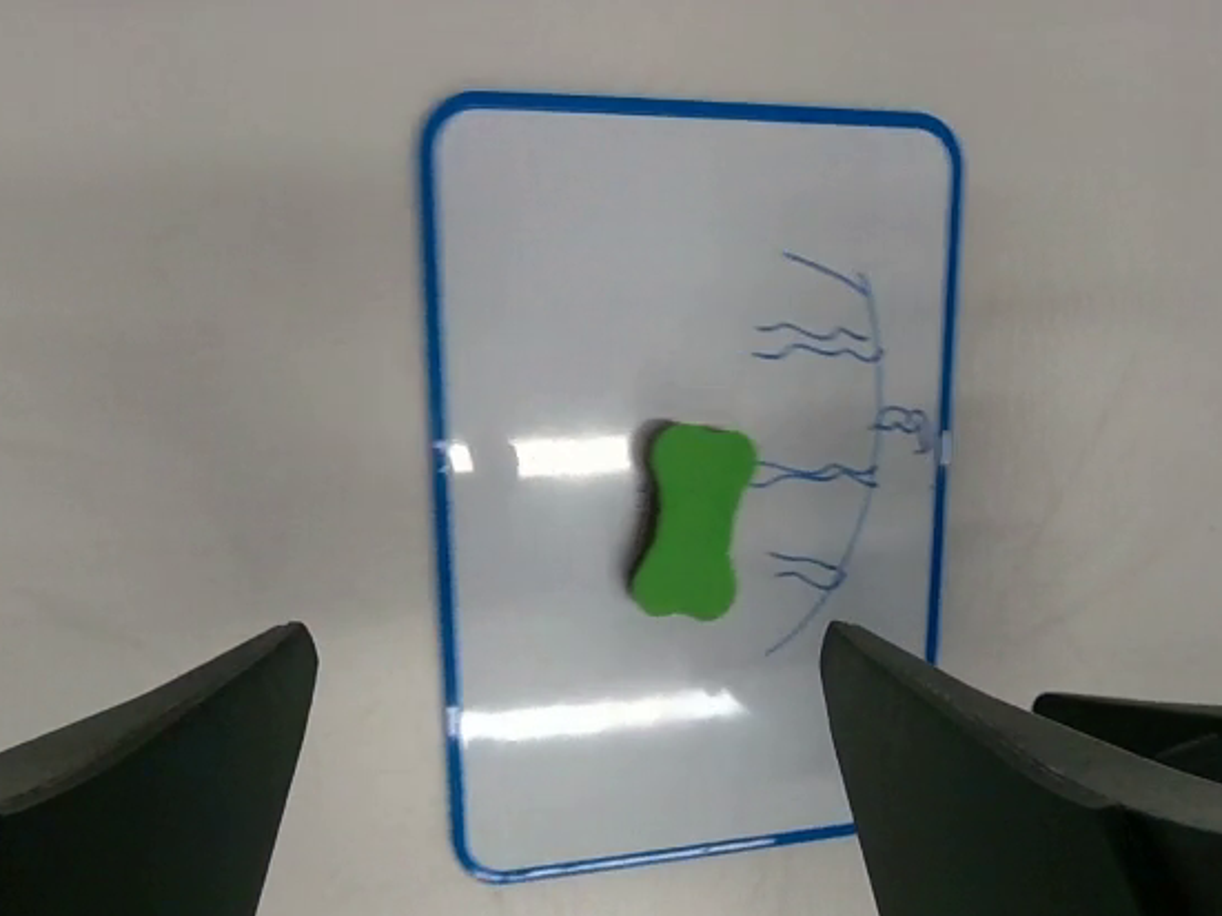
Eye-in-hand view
Q: Check whether the width of the whiteboard is under 17 in.
A: Yep
Q: How long is the whiteboard physically (inches)? Use a full sentence.
A: A ruler laid along the whiteboard would read about 11.8 in.
Q: need distance the green block at (693, 522) to the whiteboard at (551, 287)
(Unit: inches) Use a full sentence.
A: The straight-line distance between the green block and the whiteboard is 4.0 in.
